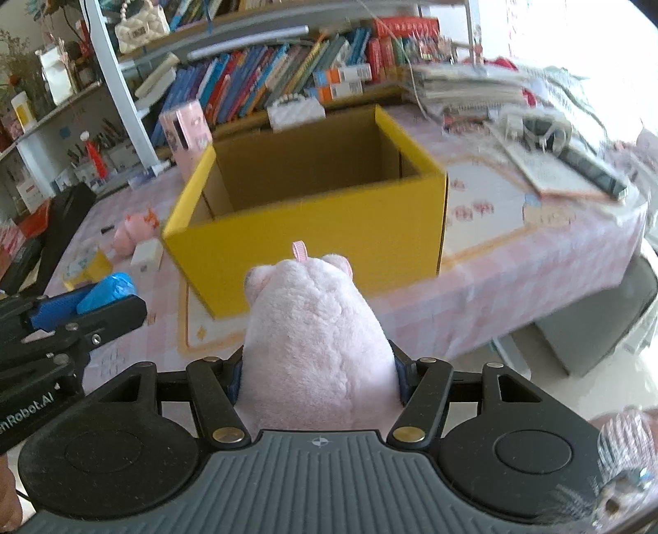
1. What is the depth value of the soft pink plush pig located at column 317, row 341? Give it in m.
I'd estimate 0.097 m.
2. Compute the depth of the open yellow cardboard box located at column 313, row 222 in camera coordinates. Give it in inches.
Somewhere near 9.4 in.
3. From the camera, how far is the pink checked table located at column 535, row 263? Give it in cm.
Roughly 29.9 cm from the viewpoint.
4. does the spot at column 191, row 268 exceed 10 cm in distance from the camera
yep
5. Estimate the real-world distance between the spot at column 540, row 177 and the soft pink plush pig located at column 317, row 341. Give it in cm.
Just about 49.4 cm.
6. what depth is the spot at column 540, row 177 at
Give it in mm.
I'd estimate 383 mm.
